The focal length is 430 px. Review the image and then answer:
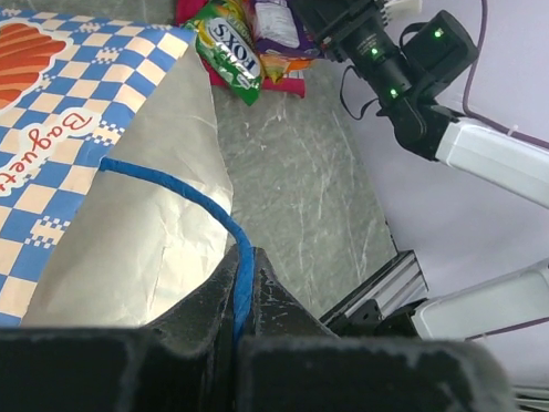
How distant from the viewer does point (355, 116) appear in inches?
35.44

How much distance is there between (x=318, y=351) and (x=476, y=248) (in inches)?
34.38

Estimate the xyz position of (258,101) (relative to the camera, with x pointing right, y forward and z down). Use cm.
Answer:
(-2.6, 68.7, -16.6)

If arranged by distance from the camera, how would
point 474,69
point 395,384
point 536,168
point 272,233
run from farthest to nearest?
point 474,69, point 272,233, point 536,168, point 395,384

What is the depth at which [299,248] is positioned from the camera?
0.678m

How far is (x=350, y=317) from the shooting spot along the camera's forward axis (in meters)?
0.714

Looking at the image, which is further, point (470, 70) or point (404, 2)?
point (470, 70)

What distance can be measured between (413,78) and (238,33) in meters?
0.241

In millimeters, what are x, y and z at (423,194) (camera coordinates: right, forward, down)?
(293, 856, -23)

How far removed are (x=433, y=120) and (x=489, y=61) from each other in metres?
0.286

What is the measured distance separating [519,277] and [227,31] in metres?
0.473

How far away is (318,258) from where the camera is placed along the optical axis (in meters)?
0.705

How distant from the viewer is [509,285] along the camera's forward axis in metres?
0.494

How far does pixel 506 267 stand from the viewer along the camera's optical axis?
0.794 metres

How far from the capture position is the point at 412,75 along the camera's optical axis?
0.543m

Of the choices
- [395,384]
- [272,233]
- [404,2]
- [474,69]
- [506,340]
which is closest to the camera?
[395,384]

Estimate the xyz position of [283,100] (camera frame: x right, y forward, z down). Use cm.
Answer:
(1.6, 73.2, -17.9)

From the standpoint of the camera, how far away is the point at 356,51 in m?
0.567

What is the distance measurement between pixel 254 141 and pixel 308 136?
0.436ft

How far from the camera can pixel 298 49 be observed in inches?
23.58

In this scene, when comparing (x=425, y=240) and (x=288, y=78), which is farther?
(x=425, y=240)

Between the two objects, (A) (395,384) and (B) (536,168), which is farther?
(B) (536,168)

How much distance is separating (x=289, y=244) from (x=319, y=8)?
0.337 meters
